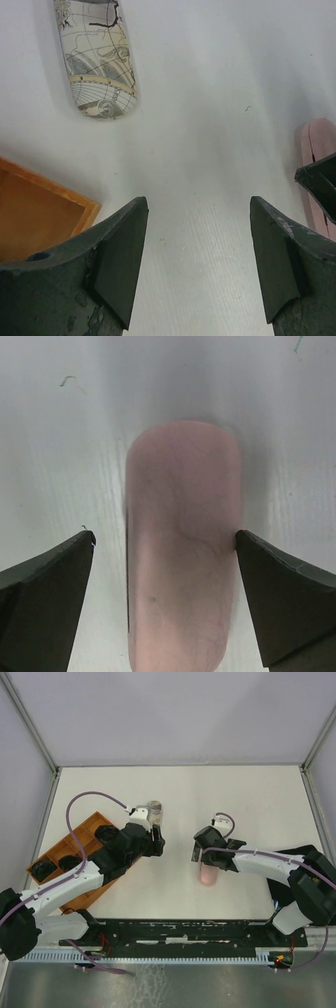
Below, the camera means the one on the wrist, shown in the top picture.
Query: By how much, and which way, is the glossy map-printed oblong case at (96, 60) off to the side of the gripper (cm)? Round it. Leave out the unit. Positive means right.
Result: -9
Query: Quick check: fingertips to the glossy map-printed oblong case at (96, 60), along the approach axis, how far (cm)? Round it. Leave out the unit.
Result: 15
